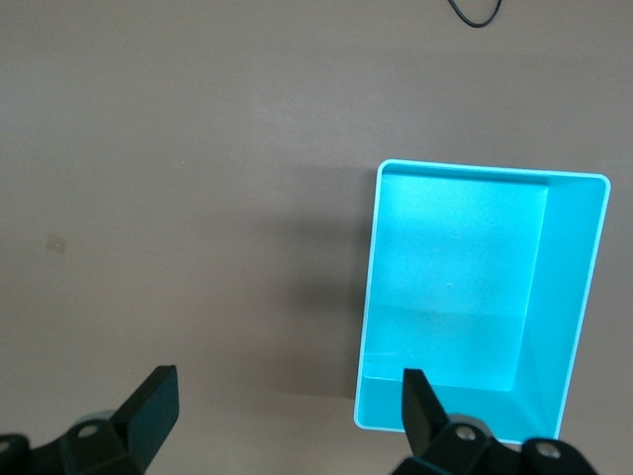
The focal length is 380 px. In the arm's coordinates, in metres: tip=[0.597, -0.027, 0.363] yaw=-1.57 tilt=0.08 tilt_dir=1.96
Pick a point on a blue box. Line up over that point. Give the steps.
Blue box: at (482, 254)
Going straight down, the gripper lands at: (327, 244)
Error right in the picture ~ 0.205 m
Error up in the picture ~ -0.015 m
Picture right, in the arm's axes = (cos(yaw), sin(yaw)) = (cos(-1.57), sin(-1.57)) = (0.001, -1.000)
Picture up, in the arm's axes = (-sin(yaw), cos(yaw)) = (1.000, 0.001)
Move = error right * picture right + error up * picture up = 0.205 * (0.001, -1.000) + (-0.015) * (1.000, 0.001) = (-0.015, -0.205) m
Goal = tip + move = (0.597, -0.027) + (-0.015, -0.205) = (0.582, -0.232) m
Length of the move = sqrt((-0.015)**2 + (-0.205)**2) = 0.206 m
Lined up before moving (within 0.02 m)? 0.206 >= 0.02, so no
